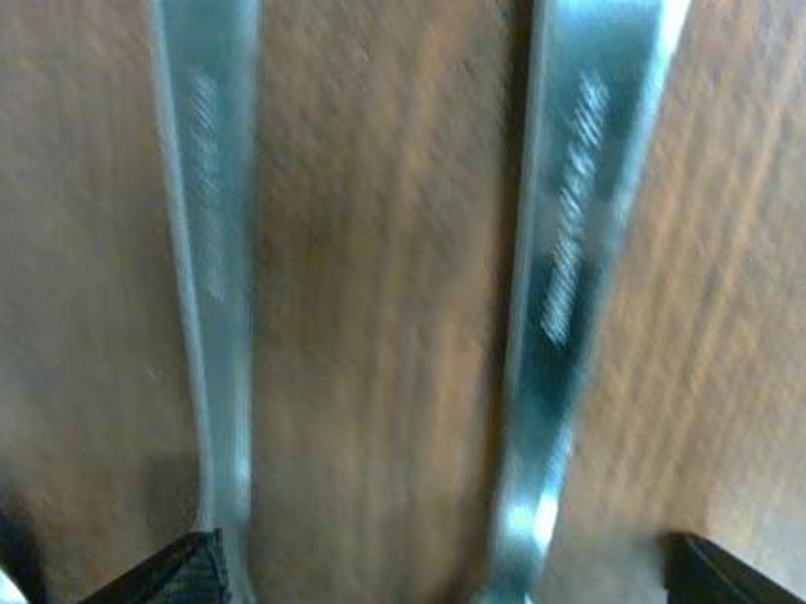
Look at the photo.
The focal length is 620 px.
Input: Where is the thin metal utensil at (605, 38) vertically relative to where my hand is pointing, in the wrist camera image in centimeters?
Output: 7.3 cm up in the wrist view.
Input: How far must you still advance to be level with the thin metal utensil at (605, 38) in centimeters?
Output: Roughly 0.8 cm.
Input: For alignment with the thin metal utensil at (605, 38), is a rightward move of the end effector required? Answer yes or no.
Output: yes
